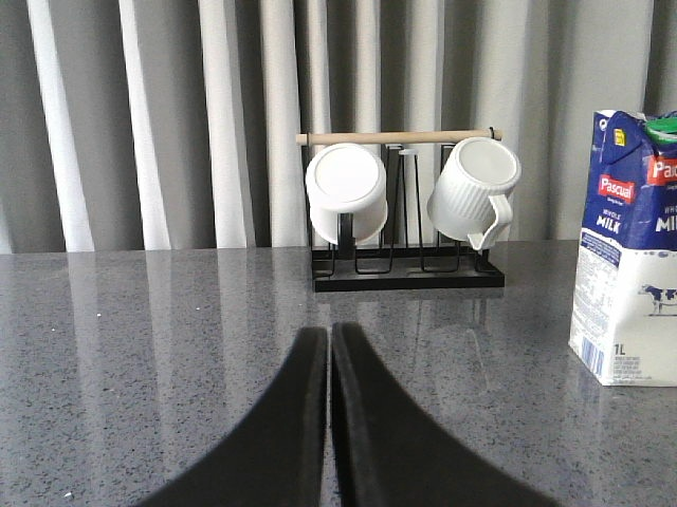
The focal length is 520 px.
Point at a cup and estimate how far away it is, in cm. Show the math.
Pixel: (469, 206)
Opposite edges: (455, 239), (502, 144)
Span in pixels = √((502 - 455)² + (239 - 144)²) = 106 px
Actual span ≈ 11.8 cm
Distance from the camera = focal length · actual span / span in pixels = 520 · 11.8 / 106 = 57.9 cm
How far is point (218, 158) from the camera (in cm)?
75.9
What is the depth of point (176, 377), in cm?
42.0
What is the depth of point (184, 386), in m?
0.407
